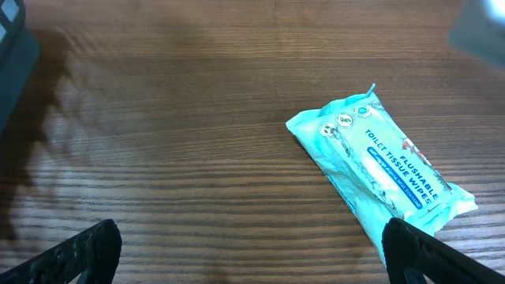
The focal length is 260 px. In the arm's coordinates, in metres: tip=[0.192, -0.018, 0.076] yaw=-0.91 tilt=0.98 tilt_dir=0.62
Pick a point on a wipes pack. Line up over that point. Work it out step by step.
Wipes pack: pixel (390, 184)
Where the gripper would land: (242, 258)
Offset right in the image ≈ 0.097 m
Offset up in the image ≈ 0.044 m
Image right, in the arm's axes = (cos(yaw), sin(yaw)) = (cos(-0.91), sin(-0.91)) = (0.614, -0.790)
Image up, in the arm's axes = (-sin(yaw), cos(yaw)) = (0.790, 0.614)
Move = offset right × image right + offset up × image up = 0.097 × (0.614, -0.790) + 0.044 × (0.790, 0.614) = (0.094, -0.050) m
Target = tip + move = (0.192, -0.018) + (0.094, -0.050) = (0.286, -0.068) m
Distance to move = √(0.094² + (-0.050)²) = 0.106 m
Already lined up (within 0.02 m)? 0.106 ≥ 0.02, so no
